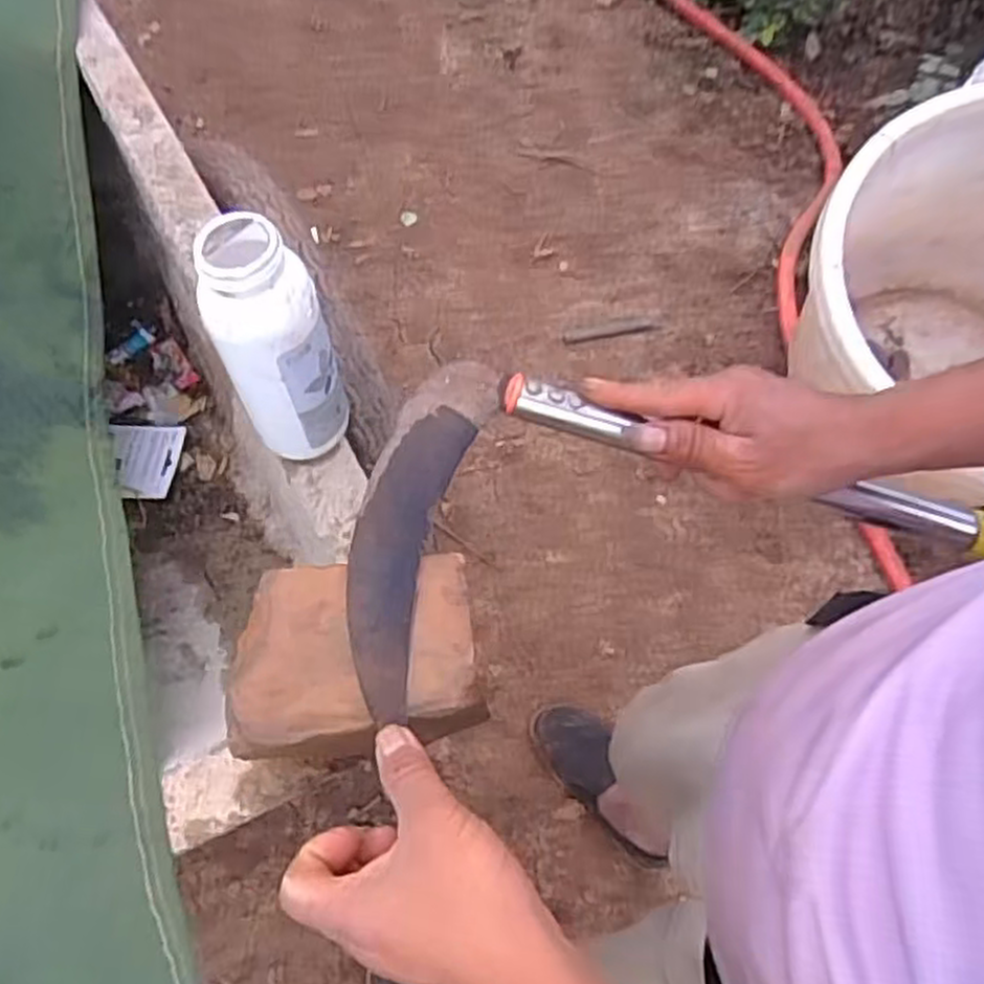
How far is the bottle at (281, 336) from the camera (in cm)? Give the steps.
Edges: (215, 217), (329, 452)
Actual size ≈ 16.3 cm
Apparent size = √((329 − 215)² + (452 − 217)²) = 261 px
Focal length ≈ 820 px
Depth = focal length × actual size / apparent size = 820 × 16.3 / 261 = 51.2 cm
